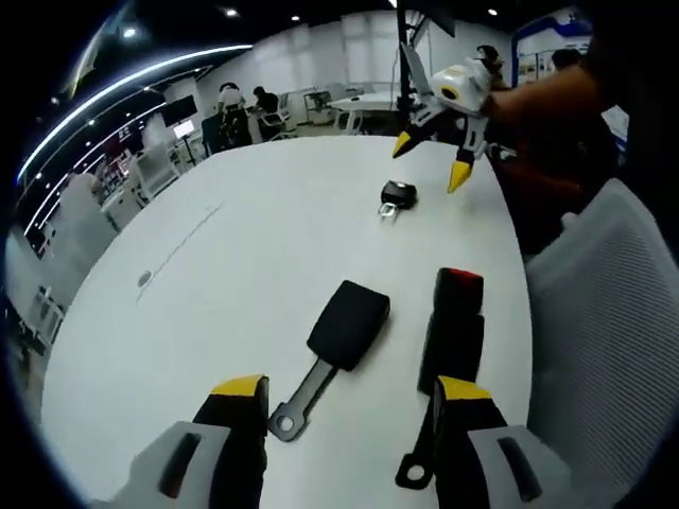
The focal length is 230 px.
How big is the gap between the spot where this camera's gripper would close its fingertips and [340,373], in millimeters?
80

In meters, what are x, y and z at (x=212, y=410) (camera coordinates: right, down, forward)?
(-0.053, 0.054, 0.063)

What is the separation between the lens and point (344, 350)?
17.7cm

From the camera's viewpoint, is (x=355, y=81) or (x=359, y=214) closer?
(x=359, y=214)

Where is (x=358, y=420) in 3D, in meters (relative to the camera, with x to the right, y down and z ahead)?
(0.006, 0.124, 0.158)

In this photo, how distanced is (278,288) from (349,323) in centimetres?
11.3

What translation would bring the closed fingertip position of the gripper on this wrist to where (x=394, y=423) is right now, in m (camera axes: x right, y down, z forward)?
(0.032, 0.067, 0.037)

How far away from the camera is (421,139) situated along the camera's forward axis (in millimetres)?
293

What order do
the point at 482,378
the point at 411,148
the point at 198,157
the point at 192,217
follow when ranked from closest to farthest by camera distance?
1. the point at 482,378
2. the point at 411,148
3. the point at 192,217
4. the point at 198,157

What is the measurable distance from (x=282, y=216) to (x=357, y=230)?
13.6 cm

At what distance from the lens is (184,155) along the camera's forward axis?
2330mm

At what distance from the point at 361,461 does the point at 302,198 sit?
0.40m

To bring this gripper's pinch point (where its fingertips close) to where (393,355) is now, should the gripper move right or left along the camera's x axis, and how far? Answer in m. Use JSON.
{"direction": "right", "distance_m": 0.035}

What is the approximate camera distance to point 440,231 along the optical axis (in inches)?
11.66

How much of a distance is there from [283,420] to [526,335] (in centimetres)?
25.6

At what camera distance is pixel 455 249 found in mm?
272

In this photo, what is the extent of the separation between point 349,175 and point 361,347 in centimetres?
36.4

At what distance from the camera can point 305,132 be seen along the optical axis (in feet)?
8.87

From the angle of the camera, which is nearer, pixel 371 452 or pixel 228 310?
pixel 371 452

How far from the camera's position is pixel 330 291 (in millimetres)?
249

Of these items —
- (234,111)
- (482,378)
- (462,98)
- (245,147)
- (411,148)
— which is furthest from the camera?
(234,111)

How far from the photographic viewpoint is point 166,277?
0.30m

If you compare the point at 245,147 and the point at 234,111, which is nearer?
the point at 245,147

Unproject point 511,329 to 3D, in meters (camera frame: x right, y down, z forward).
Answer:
(0.173, 0.062, 0.190)

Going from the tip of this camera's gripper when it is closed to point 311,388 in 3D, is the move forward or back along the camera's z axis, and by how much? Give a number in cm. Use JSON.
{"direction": "forward", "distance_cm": 5.7}

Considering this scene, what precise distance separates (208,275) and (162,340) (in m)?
0.12

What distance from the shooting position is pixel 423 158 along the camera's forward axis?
1.569ft
